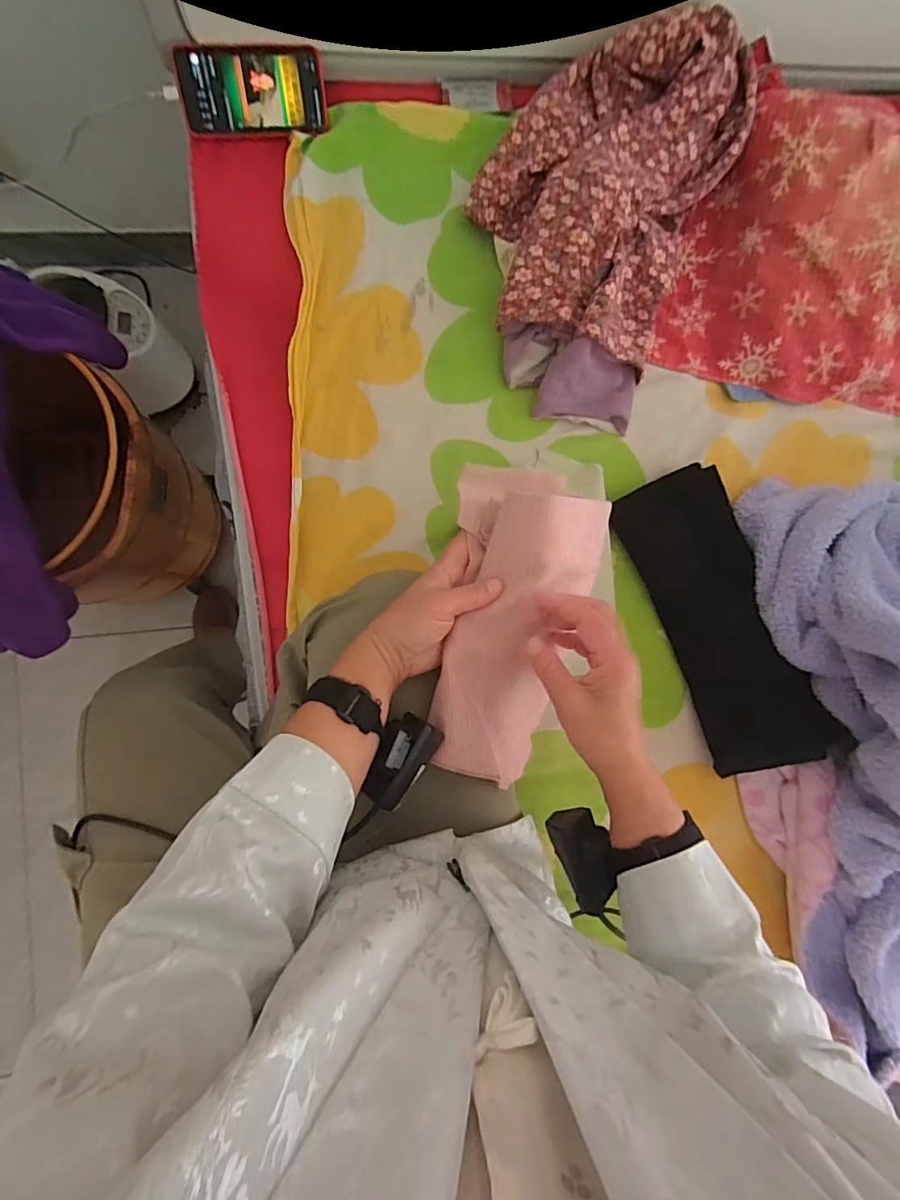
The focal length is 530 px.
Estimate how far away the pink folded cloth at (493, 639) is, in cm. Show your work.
Edge pixels: (540, 470), (499, 787)
True span across the view: about 26.3 cm
Span in the image = sqrt((540 - 499)^2 + (787 - 470)^2) = 320 px
Depth = focal length * true span / span in the image = 530 * 26.3 / 320 = 43.6 cm
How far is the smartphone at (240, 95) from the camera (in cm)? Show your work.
Edge pixels: (178, 91), (325, 91)
True span across the view: about 16.1 cm
Span in the image = 325 - 178 = 147 px
Depth = focal length * true span / span in the image = 530 * 16.1 / 147 = 58.0 cm
